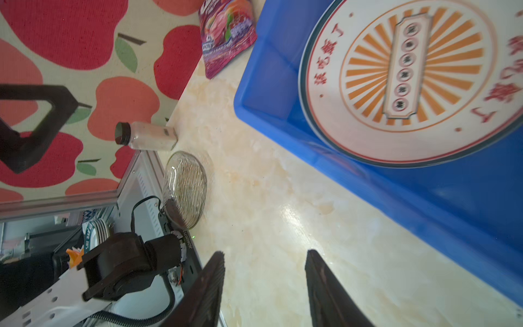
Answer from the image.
Which side edge of the image, right or left, would the blue plastic bin at [456, 202] reach if pushed sideways along the longest route out? left
Pushing the glossy sunburst plate at [411, 78] rightward: does that bring it nearer the image centre? no
Where would you grab the glossy sunburst plate at [411, 78], its right or left side, to pull it in toward the middle of the image? left
